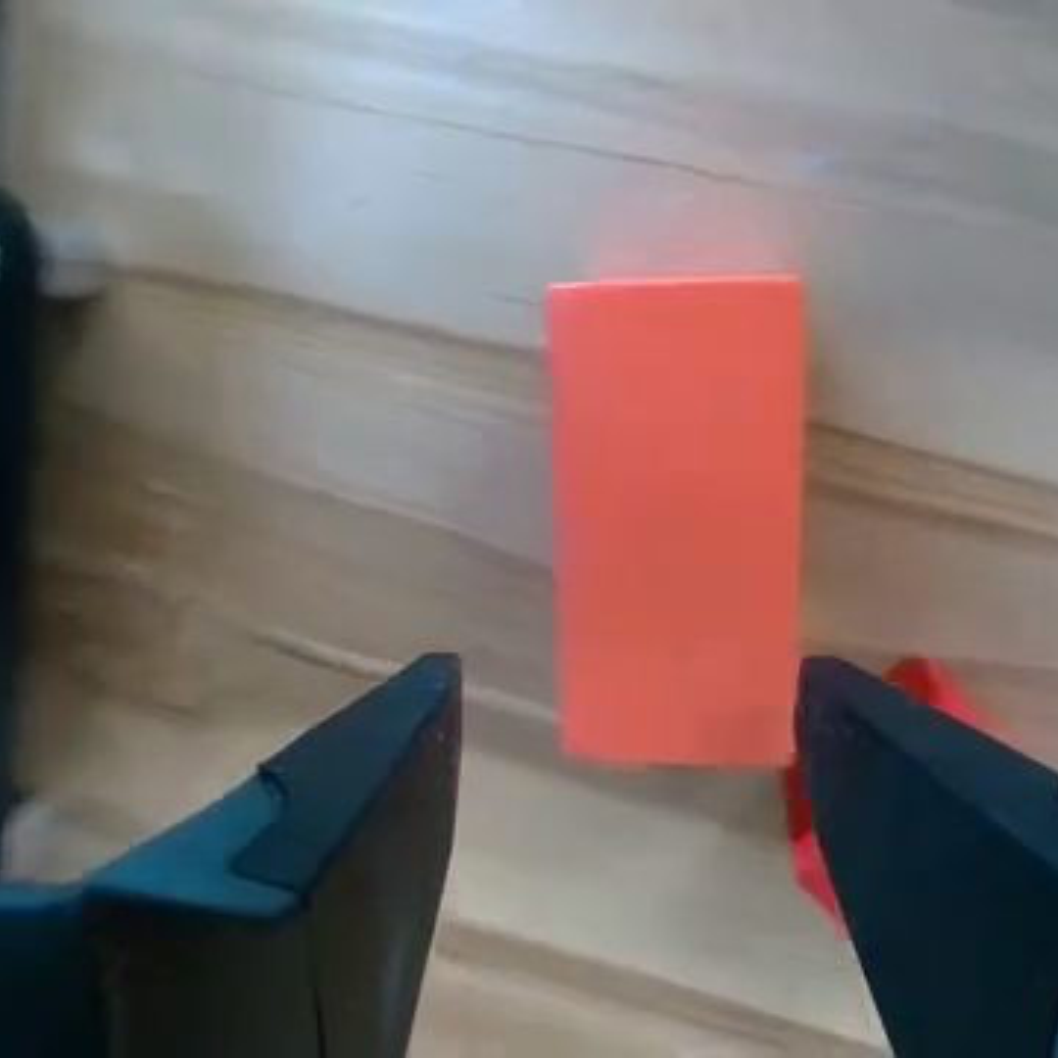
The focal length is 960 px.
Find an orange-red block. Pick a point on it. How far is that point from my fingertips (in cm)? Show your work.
Where the fingertips would meet: at (647, 704), depth ≈ 11.0 cm
Orange-red block: at (677, 518), depth ≈ 10.9 cm
Ahead = object depth - fingertip depth = 10.9 - 11.0 = -0.1 cm
Right of the fingertips ≈ 0.3 cm
Down from the fingertips ≈ -2.1 cm
Total distance = √(ahead² + right² + down²) = √((-0.1)² + 0.3² + (-2.1)²) = 2.1 cm
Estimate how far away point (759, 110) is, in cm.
12.1
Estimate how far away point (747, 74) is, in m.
0.120
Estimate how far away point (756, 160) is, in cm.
12.3
